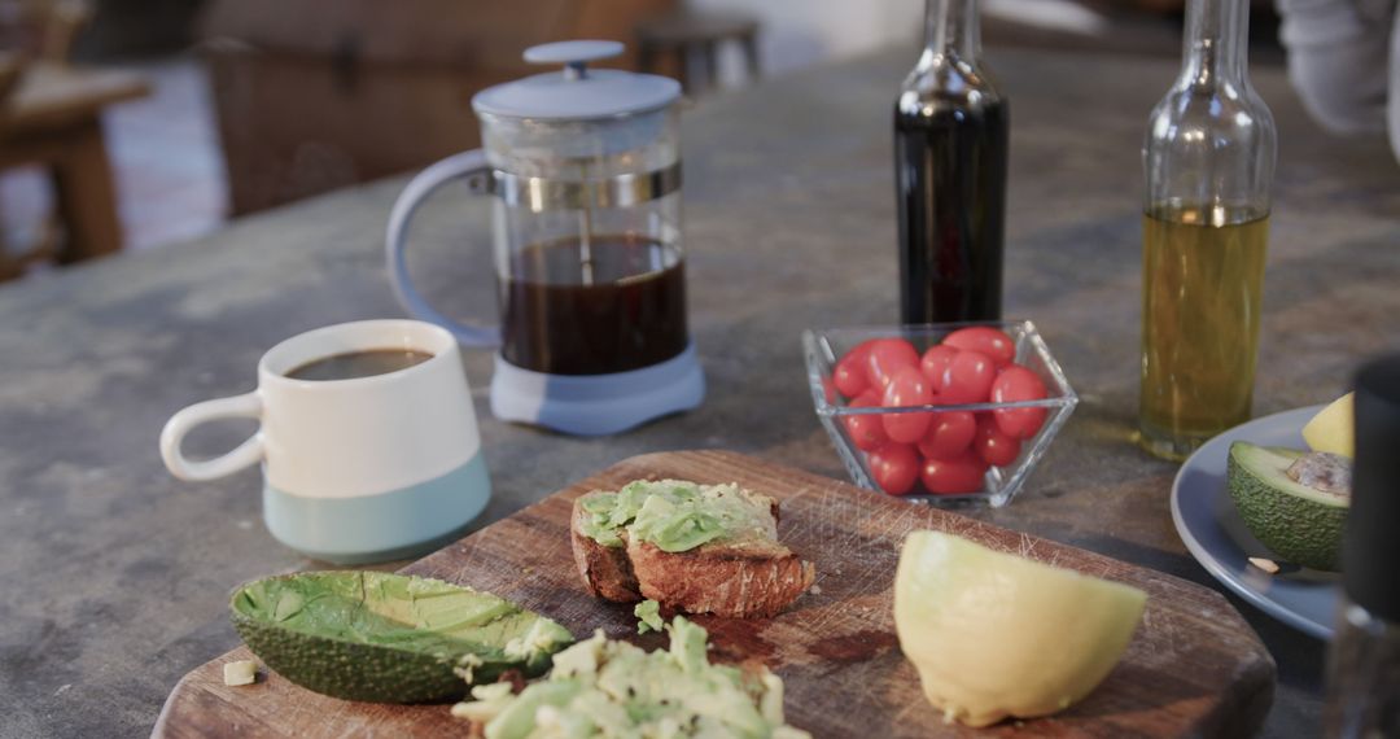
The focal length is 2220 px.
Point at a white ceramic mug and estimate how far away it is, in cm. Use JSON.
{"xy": [354, 444], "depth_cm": 82.4}
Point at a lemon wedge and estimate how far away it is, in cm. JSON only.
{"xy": [1003, 629], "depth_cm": 68.1}
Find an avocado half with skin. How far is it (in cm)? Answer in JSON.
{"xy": [389, 634], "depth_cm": 73.8}
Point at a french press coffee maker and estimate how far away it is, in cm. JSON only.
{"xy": [574, 245], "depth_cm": 95.9}
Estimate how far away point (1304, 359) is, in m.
1.009
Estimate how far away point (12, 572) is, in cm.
86.8
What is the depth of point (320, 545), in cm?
83.8
